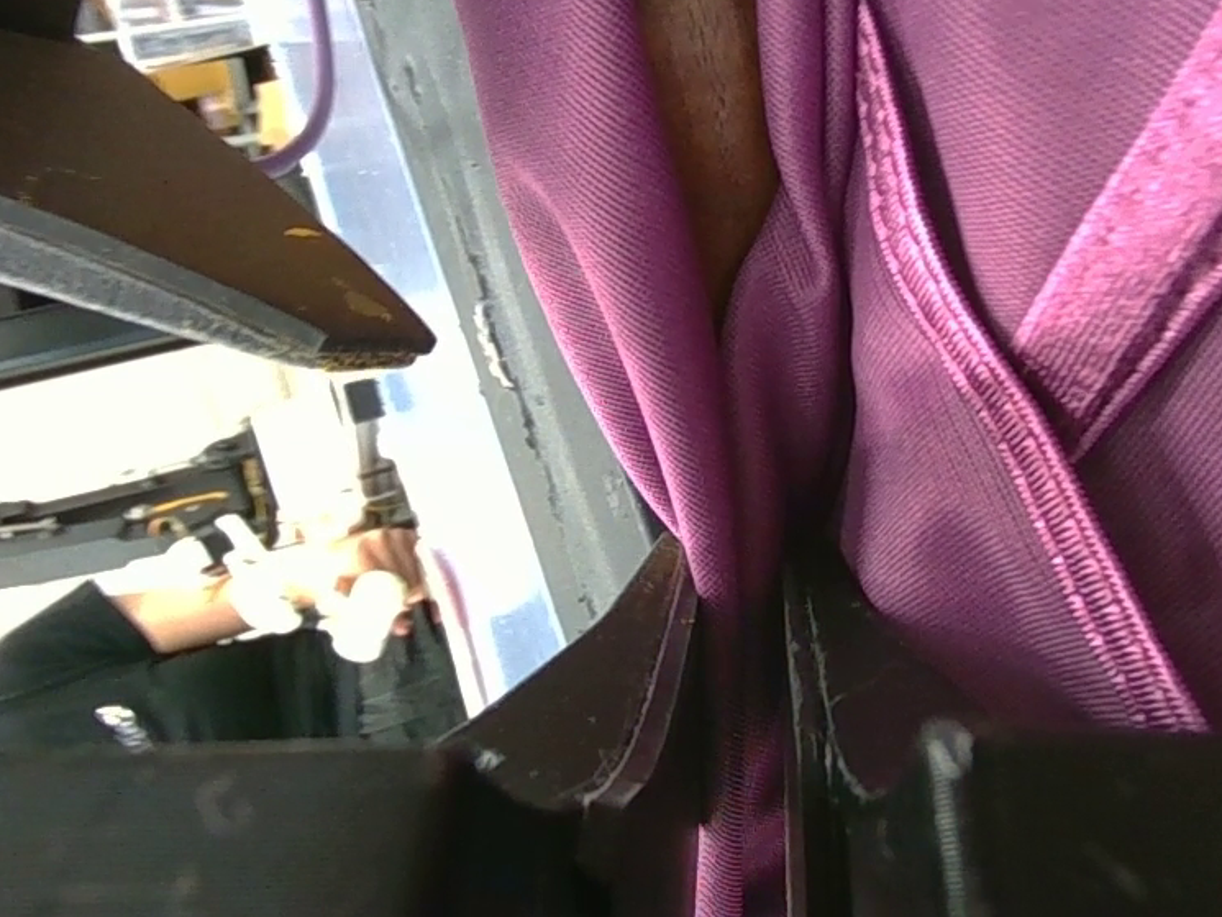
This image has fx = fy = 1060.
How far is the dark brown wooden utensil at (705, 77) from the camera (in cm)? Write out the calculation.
Real size: about 1.1 cm
Edges: (649, 84), (760, 71)
Size in pixels = sqrt((760 - 649)^2 + (84 - 71)^2) = 112 px
Depth = focal length * real size / size in pixels = 1060 * 1.1 / 112 = 10.4 cm
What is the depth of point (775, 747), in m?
0.12
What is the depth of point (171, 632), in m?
0.98
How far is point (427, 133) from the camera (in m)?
0.32
